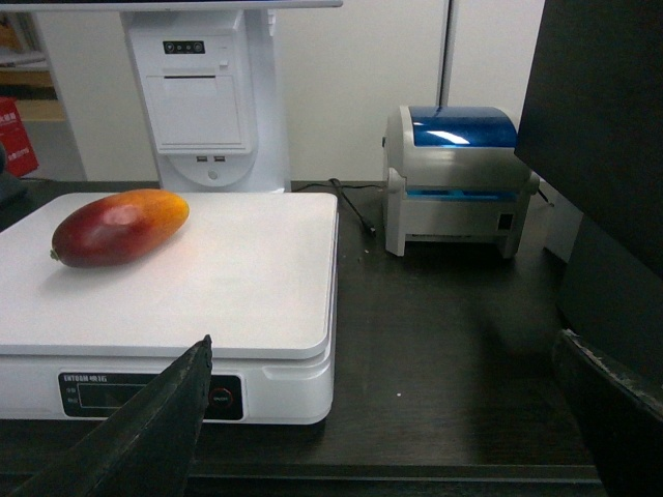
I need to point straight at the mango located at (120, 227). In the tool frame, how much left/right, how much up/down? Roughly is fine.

It's 20 cm left and 8 cm down in the gripper's frame.

